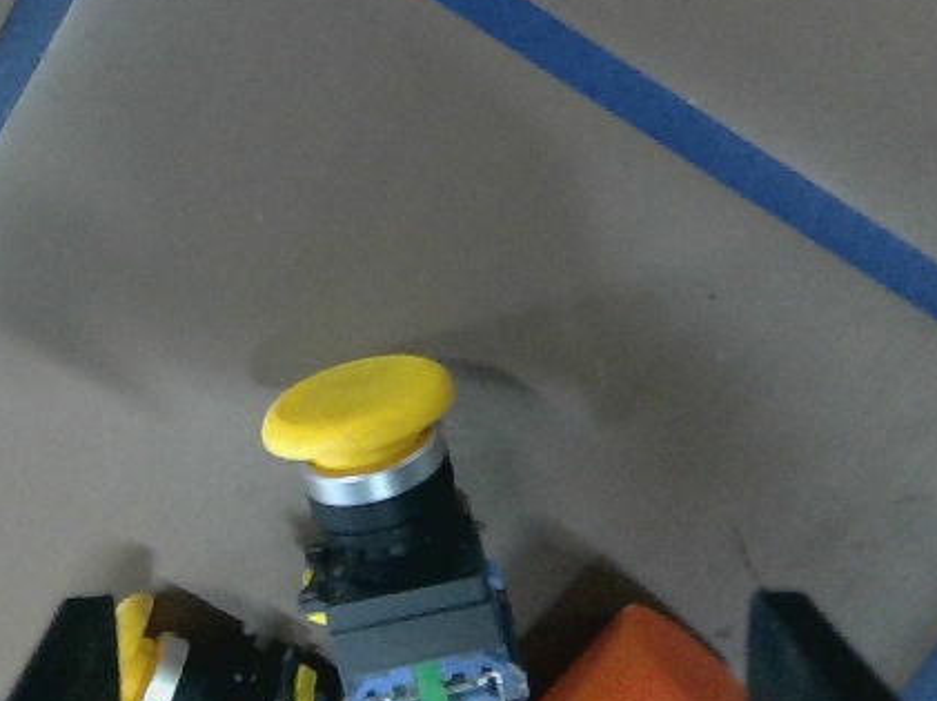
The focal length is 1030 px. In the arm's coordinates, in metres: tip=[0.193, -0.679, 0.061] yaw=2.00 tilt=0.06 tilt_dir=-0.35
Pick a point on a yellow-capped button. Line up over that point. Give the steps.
Yellow-capped button: at (359, 417)
Going straight down, the gripper lands at: (431, 507)
Error right in the image ≈ -0.015 m
Error up in the image ≈ 0.019 m
Image right, in the arm's axes = (cos(yaw), sin(yaw)) = (cos(2.00), sin(2.00)) = (-0.416, 0.909)
Image up, in the arm's axes = (-sin(yaw), cos(yaw)) = (-0.909, -0.416)
Move = error right × image right + error up × image up = -0.015 × (-0.416, 0.909) + 0.019 × (-0.909, -0.416) = (-0.011, -0.022) m
Target = tip + move = (0.193, -0.679) + (-0.011, -0.022) = (0.182, -0.701) m
Length of the move = √((-0.011)² + (-0.022)²) = 0.025 m
Lined up before the move (within 0.02 m)? 0.025 ≥ 0.02, so no
